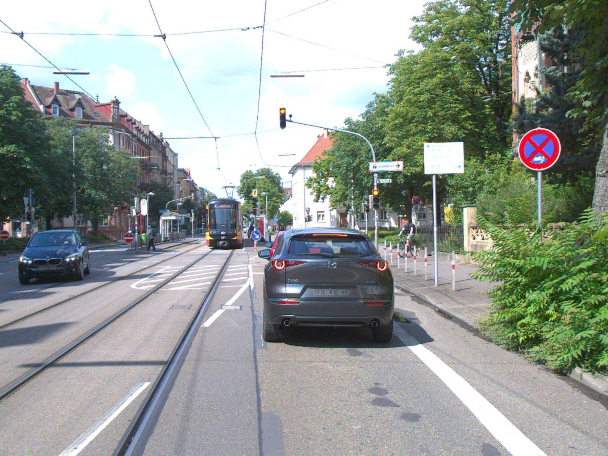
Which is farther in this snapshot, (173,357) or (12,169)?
(12,169)

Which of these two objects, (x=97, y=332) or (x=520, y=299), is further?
(x=97, y=332)

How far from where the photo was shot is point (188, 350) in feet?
26.0

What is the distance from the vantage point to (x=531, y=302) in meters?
8.32

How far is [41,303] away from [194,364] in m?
7.85

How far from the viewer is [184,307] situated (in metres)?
12.3

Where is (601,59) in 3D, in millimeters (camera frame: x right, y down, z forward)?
(3751, -2022, 8003)

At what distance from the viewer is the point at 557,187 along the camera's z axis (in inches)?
618

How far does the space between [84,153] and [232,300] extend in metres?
59.1

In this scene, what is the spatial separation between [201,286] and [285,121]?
12.9m

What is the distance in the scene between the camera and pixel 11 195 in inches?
1851

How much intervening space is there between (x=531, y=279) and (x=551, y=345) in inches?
37.4

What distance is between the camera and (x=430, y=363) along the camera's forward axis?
24.3 ft

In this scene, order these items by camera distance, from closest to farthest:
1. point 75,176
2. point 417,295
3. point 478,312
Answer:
point 478,312, point 417,295, point 75,176

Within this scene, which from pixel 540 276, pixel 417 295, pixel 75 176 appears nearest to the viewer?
pixel 540 276

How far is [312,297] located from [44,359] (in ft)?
10.8

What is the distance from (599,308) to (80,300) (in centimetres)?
1054

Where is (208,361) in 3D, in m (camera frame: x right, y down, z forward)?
(-1.11, 1.48, 7.37)

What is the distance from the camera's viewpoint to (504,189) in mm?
24120

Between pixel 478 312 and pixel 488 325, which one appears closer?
pixel 488 325

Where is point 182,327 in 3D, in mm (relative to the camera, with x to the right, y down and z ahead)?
(-1864, 1462, 9760)

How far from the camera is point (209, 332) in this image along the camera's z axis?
30.2ft

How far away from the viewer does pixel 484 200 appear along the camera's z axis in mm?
21670
